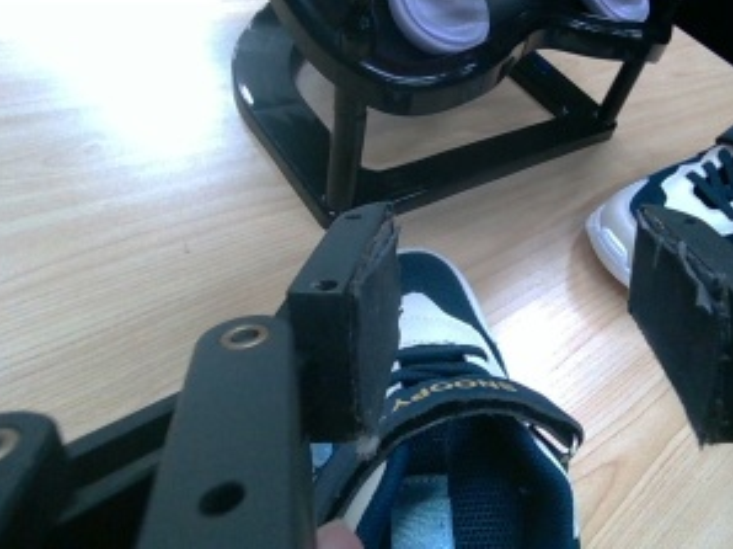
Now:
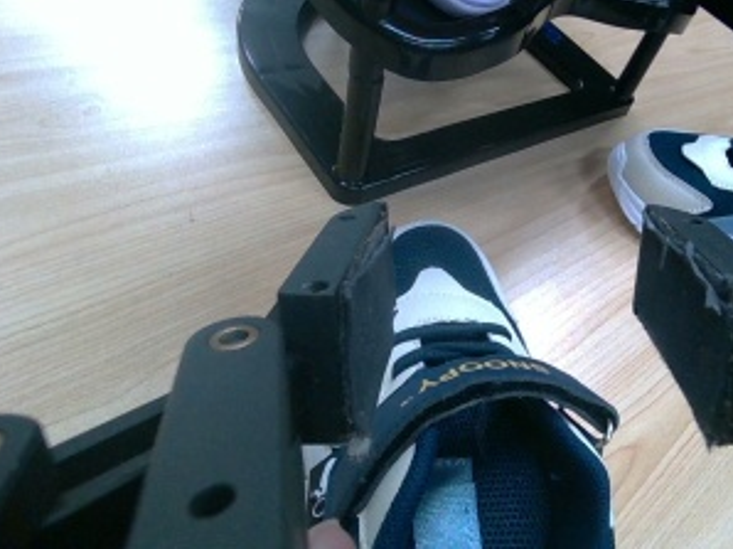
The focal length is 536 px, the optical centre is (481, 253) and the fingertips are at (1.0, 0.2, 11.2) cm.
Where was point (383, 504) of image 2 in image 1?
[354, 521]
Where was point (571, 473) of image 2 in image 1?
[537, 487]
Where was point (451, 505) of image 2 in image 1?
[426, 520]
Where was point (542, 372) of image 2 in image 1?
[510, 391]
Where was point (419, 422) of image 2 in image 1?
[390, 439]
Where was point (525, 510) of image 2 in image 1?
[498, 524]
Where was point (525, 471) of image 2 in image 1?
[498, 486]
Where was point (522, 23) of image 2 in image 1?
[498, 58]
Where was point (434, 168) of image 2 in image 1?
[421, 196]
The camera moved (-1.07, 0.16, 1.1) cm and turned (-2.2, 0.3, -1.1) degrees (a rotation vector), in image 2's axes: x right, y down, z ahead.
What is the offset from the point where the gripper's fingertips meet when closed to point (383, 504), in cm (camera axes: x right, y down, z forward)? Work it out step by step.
Match in image 1: (354, 521)
Lens distortion: small
With the camera's turn undone = (354, 521) rotated by (2.2, -0.3, 1.1) degrees = (349, 494)
Parallax in x = 349 − 383 = -34 px
Pixels from centre = 349 − 481 = -132 px
Depth = (focal length × move right − pixels from centre × move ahead) ÷ parallax = (536 × (-1.07) − (-132) × 1.1) ÷ (-34) = (-573.52 − (-145.2)) ÷ (-34) = -428.32 ÷ (-34) = 12.6 cm
Right of the camera = (x − centre x) × depth ÷ focal length = (383 − 481) × 12.6 ÷ 536 = -2.3 cm
Down from the camera = (y − centre y) × depth ÷ focal length = (504 − 253) × 12.6 ÷ 536 = 5.9 cm
From the fingertips = (right, down, depth) − fingertips = (-2.3, 5.9, 12.6) − (1.0, 0.2, 11.2) = (-3.3, 5.7, 1.4) cm
Would the fingertips close on that exact spot? no
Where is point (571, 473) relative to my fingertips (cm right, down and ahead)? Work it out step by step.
Match in image 1: (537, 487)
Lens distortion: small
With the camera's turn undone = (537, 487) rotated by (2.2, -0.3, 1.1) degrees = (529, 464)
Parallax in x = 529 − 571 = -42 px
Pixels from centre = 529 − 481 = 48 px
Depth = (focal length × move right − pixels from centre × move ahead) ÷ parallax = (536 × (-1.07) − 48 × 1.1) ÷ (-42) = (-573.52 − 52.8) ÷ (-42) = -626.32 ÷ (-42) = 14.9 cm
Right of the camera = (x − centre x) × depth ÷ focal length = (571 − 481) × 14.9 ÷ 536 = 2.5 cm
Down from the camera = (y − centre y) × depth ÷ focal length = (473 − 253) × 14.9 ÷ 536 = 6.1 cm
From the fingertips = (right, down, depth) − fingertips = (2.5, 6.1, 14.9) − (1.0, 0.2, 11.2) = (1.5, 5.9, 3.7) cm
Would the fingertips close on that exact spot? no
